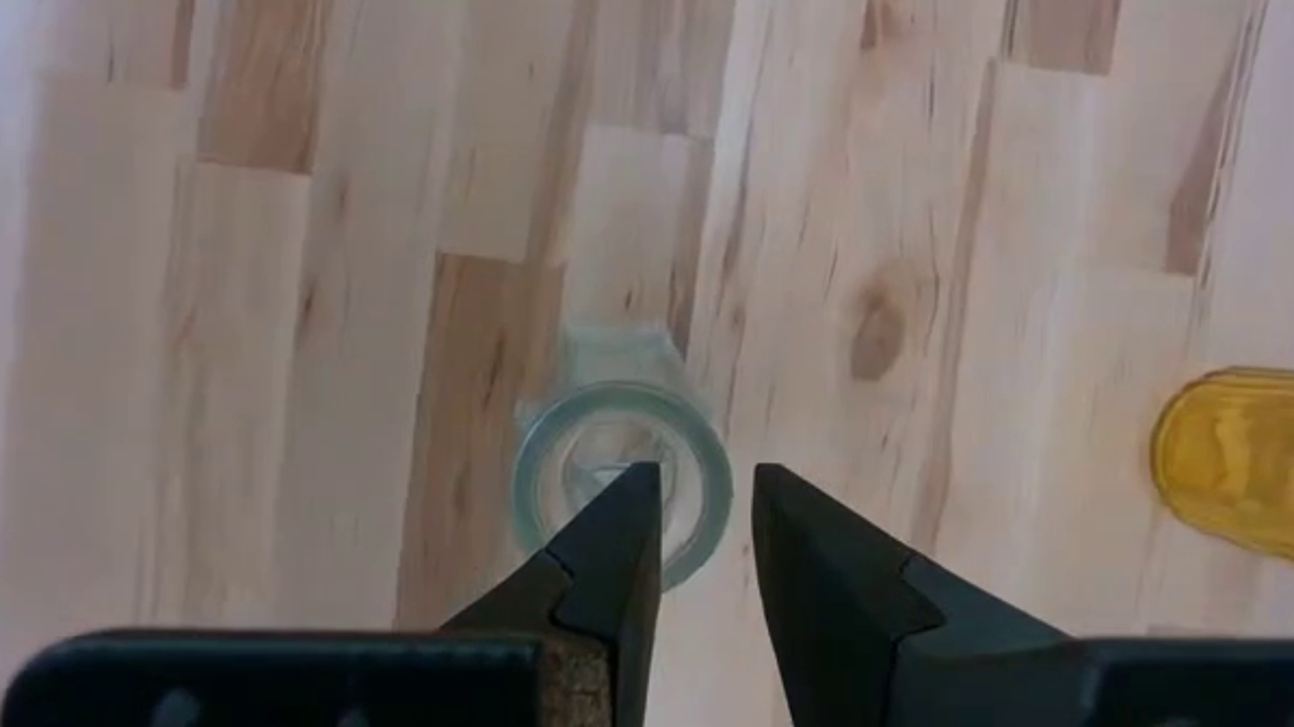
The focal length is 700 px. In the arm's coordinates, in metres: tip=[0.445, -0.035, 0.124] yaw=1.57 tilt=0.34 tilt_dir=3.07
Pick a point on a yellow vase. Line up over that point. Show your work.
Yellow vase: pixel (1245, 440)
Spot straight below the gripper: (672, 424)
Gap right in the picture ≈ 0.177 m
Gap up in the picture ≈ -0.003 m
Picture right, in the arm's axes = (cos(yaw), sin(yaw)) = (cos(1.57), sin(1.57)) = (0.001, 1.000)
Picture up, in the arm's axes = (-sin(yaw), cos(yaw)) = (-1.000, 0.001)
Move = gap right × picture right + gap up × picture up = 0.177 × (0.001, 1.000) + (-0.003) × (-1.000, 0.001) = (0.003, 0.177) m
New position = tip + move = (0.445, -0.035) + (0.003, 0.177) = (0.448, 0.142) m
Distance to move = √(0.003² + 0.177²) = 0.177 m
Lined up to begin with (within 0.02 m)? 0.177 ≥ 0.02, so no
